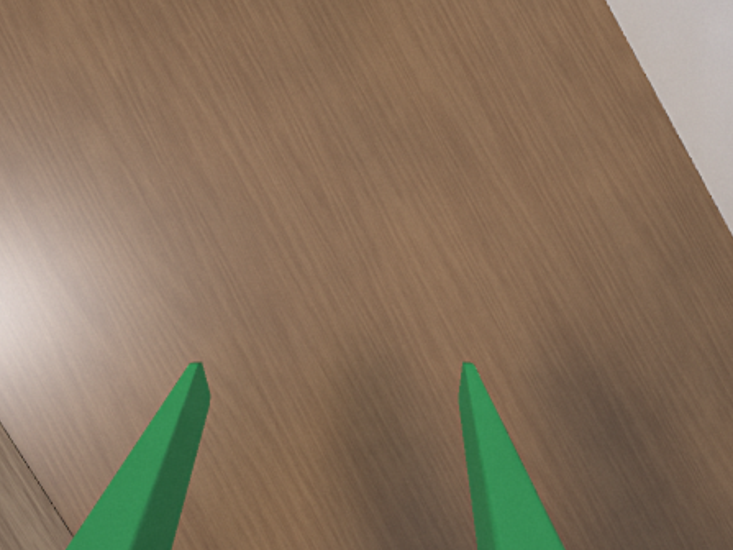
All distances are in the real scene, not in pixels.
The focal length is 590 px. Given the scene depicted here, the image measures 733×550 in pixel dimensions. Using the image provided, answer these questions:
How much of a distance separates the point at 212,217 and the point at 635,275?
16.1 cm

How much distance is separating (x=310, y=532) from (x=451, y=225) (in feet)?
0.395

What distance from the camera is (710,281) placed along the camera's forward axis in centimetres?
23.4

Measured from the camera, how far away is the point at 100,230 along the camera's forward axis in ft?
0.672

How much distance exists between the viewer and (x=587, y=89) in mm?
232

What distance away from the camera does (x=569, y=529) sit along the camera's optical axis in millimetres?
220

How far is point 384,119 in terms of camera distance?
0.220 m

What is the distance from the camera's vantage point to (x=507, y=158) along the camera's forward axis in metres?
0.226

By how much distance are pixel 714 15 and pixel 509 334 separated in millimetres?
190

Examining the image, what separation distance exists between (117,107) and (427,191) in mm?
114

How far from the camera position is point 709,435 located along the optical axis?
0.754 feet

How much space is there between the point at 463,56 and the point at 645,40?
0.158 m

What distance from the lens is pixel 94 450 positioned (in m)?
0.200

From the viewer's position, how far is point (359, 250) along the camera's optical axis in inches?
8.51

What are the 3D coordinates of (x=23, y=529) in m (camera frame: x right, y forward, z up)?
(-0.112, 0.195, -0.083)

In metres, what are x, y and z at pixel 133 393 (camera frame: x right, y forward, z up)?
(-0.079, 0.203, -0.040)

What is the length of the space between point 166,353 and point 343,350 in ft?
0.201

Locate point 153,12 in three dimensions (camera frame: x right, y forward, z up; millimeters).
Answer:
(-76, 212, 94)
